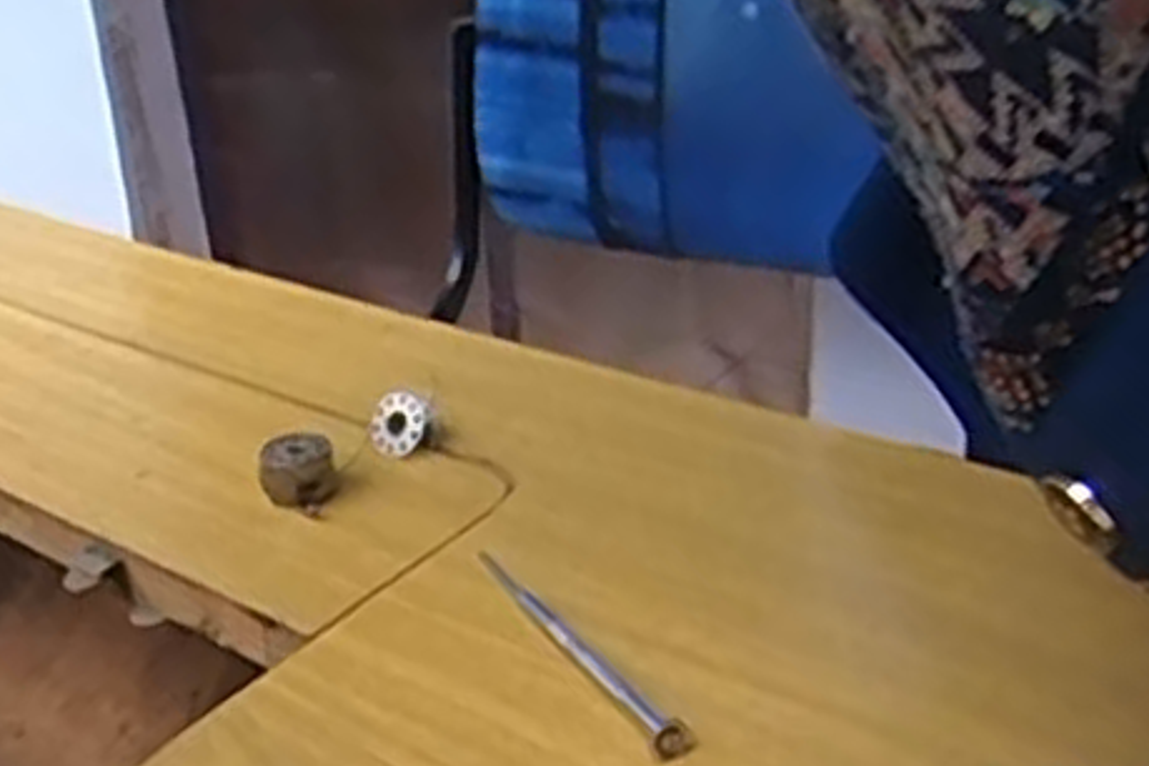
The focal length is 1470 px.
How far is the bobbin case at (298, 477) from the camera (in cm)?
44.8
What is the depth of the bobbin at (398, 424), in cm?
47.1
